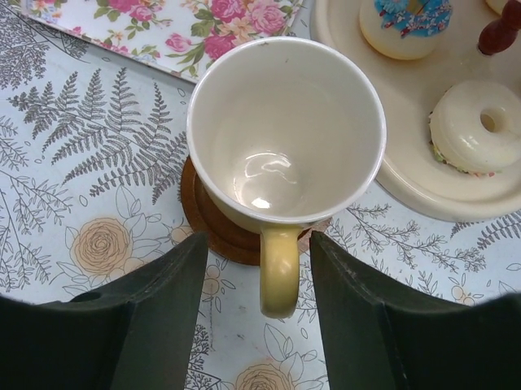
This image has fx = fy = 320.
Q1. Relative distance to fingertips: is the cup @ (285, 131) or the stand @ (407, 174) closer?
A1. the cup

